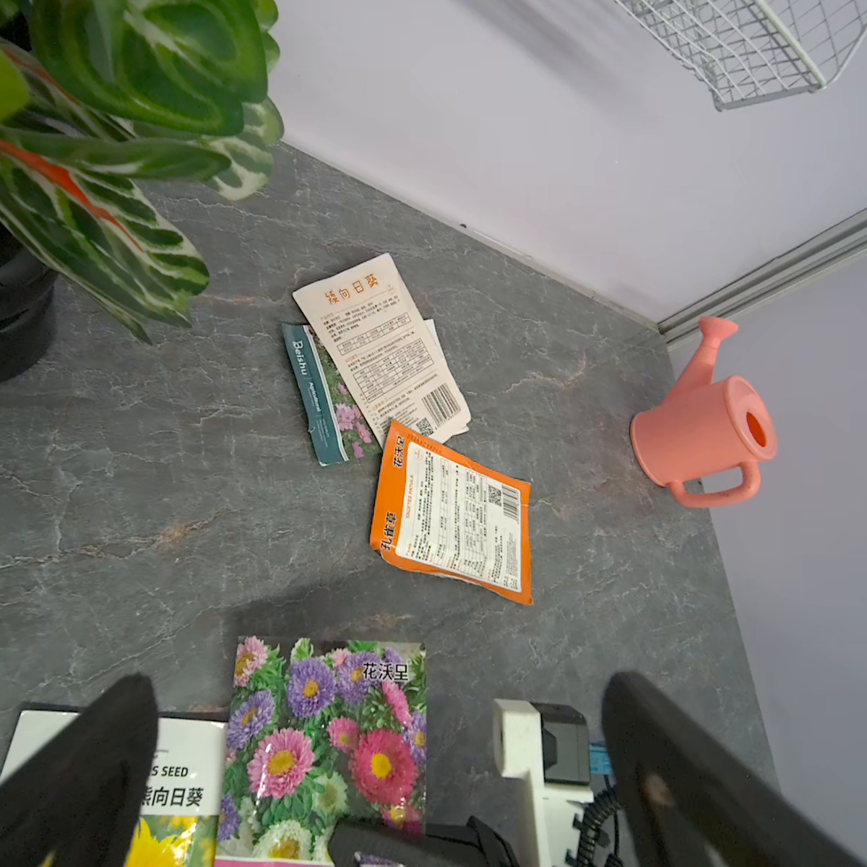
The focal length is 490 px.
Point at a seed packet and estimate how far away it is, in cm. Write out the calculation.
Position in the image: (327, 712)
Edges: (226, 751), (425, 757)
Span in the image = sqrt((425 - 226)^2 + (757 - 751)^2) = 199 px
Physical span ≈ 11.1 cm
Depth = focal length * physical span / span in the image = 490 * 11.1 / 199 = 27.3 cm
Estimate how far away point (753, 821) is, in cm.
6.1
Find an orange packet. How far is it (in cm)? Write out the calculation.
Position in the image: (447, 507)
Edges: (441, 575), (475, 462)
Span in the image = sqrt((475 - 441)^2 + (575 - 462)^2) = 118 px
Physical span ≈ 10.7 cm
Depth = focal length * physical span / span in the image = 490 * 10.7 / 118 = 44.4 cm
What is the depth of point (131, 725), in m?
0.088
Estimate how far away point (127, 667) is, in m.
0.277
